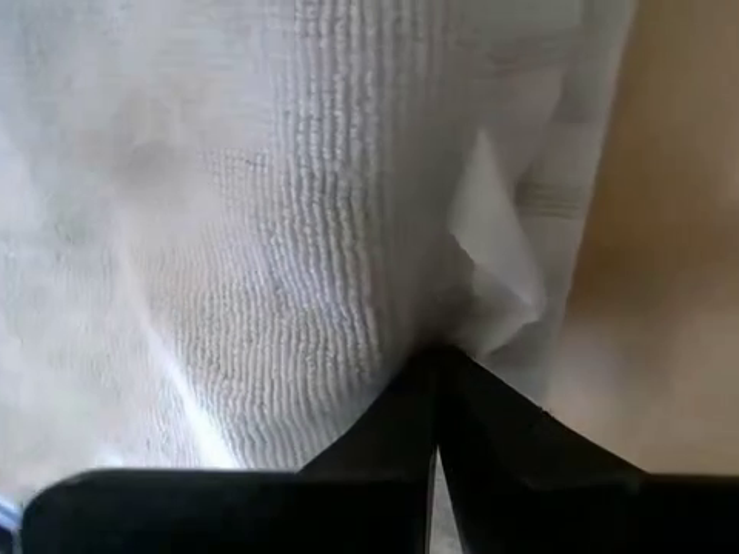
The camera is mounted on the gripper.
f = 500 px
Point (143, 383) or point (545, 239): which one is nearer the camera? Point (545, 239)
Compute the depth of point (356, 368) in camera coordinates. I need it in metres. Approximately 0.105 m
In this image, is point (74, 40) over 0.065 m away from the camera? Yes
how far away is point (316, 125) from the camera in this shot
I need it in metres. Approximately 0.091 m
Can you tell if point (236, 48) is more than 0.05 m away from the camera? Yes
